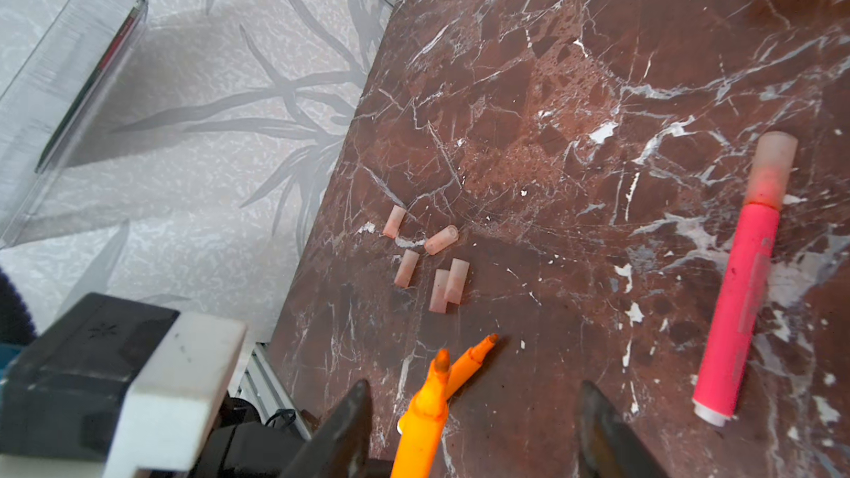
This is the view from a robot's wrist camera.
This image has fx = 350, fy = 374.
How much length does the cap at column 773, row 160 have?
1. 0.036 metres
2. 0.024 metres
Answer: 1
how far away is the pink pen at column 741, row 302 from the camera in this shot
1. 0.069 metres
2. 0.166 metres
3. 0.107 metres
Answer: 2
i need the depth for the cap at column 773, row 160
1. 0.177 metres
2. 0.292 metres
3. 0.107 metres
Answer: 1
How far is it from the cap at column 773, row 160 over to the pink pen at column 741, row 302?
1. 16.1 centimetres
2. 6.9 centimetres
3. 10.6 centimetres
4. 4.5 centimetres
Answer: 2
